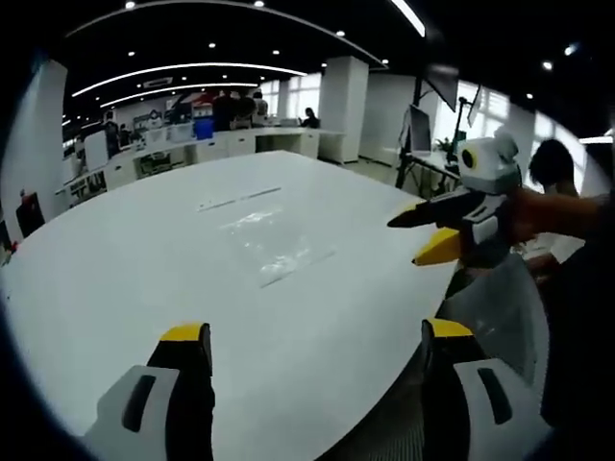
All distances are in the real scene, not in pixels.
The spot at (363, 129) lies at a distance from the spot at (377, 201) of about 464.6 cm.
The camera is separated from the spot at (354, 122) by 392.5 cm.
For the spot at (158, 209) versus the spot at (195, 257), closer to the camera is the spot at (195, 257).
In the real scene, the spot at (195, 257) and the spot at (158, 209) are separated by 31.2 cm, point to point.
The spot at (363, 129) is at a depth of 447.9 cm.
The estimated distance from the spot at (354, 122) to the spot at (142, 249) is 451.9 cm.
